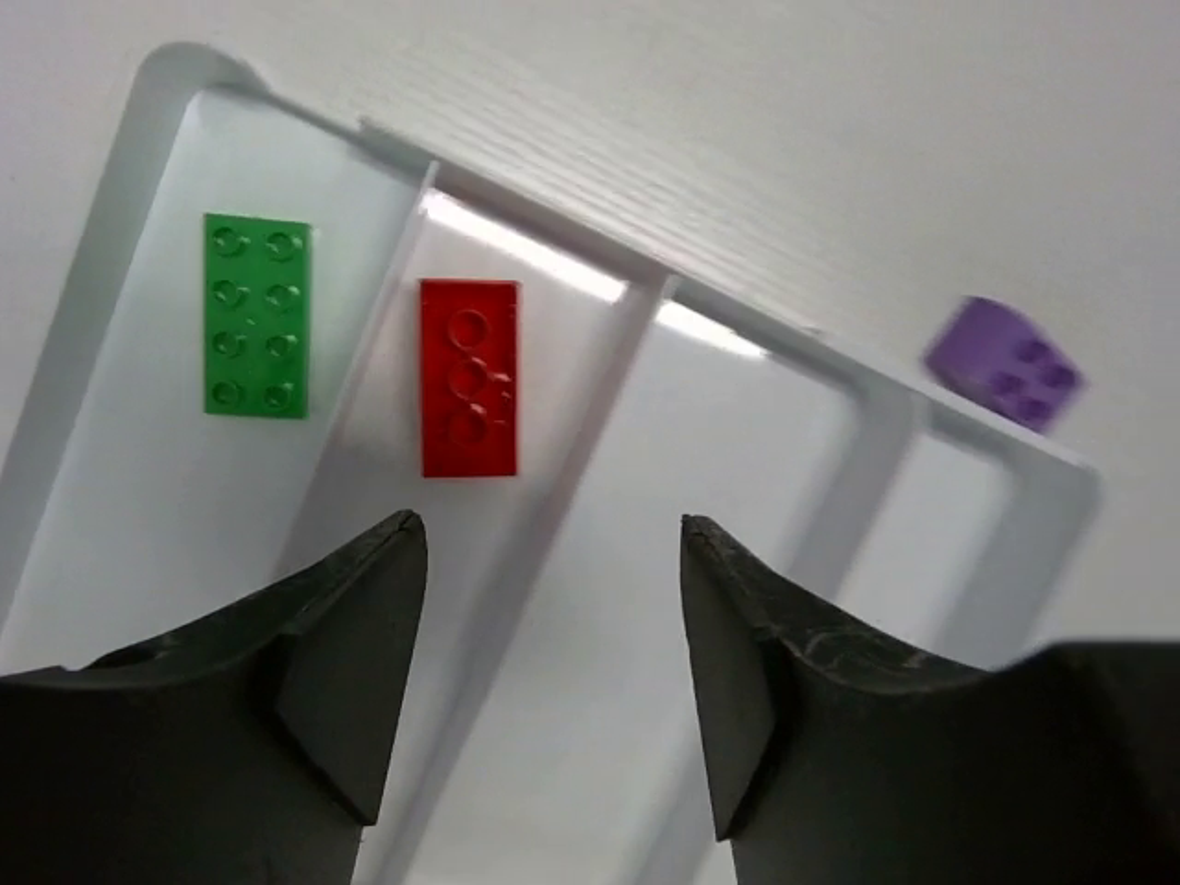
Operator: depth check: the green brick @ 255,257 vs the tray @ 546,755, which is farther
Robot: The tray, I'd say.
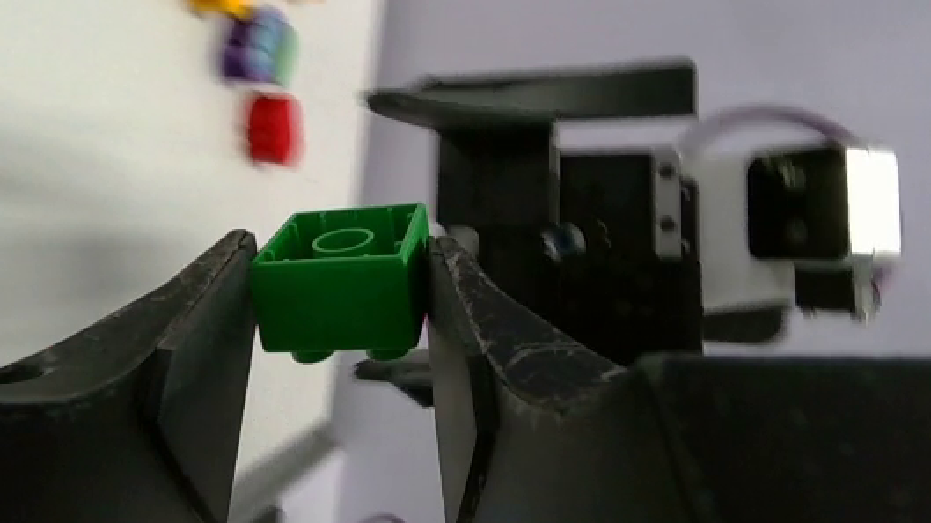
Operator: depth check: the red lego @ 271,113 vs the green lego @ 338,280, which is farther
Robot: The red lego, I'd say.
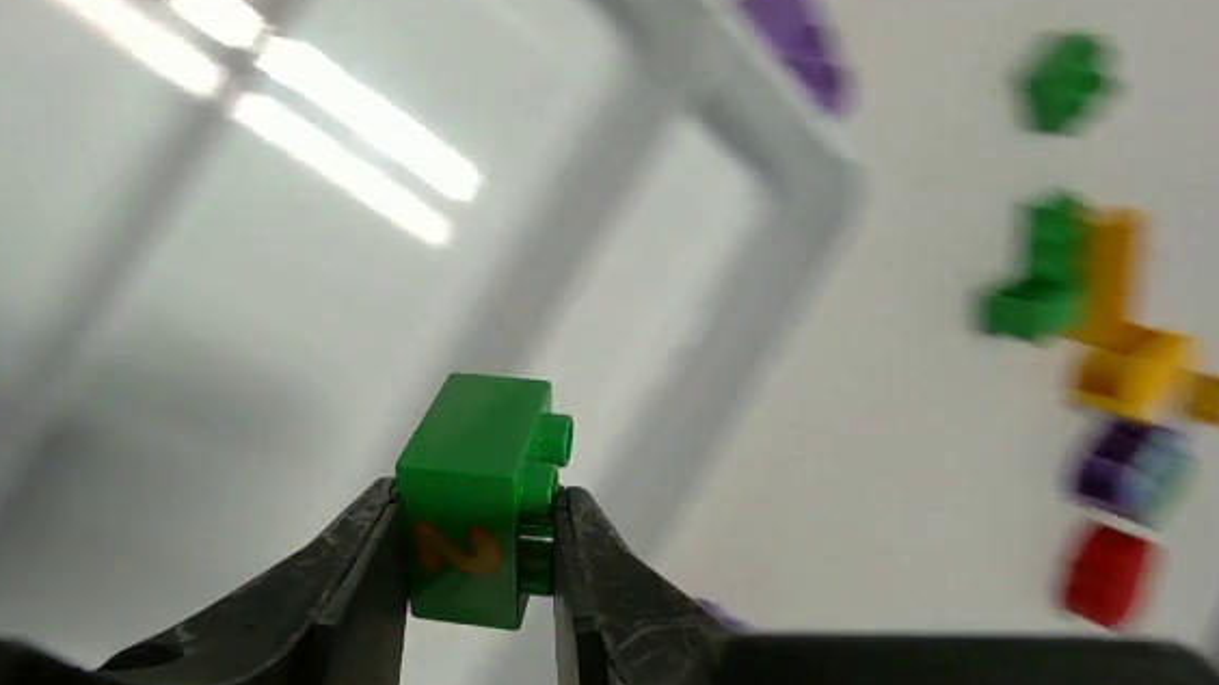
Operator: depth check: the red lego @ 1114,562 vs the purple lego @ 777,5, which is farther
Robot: The red lego, I'd say.
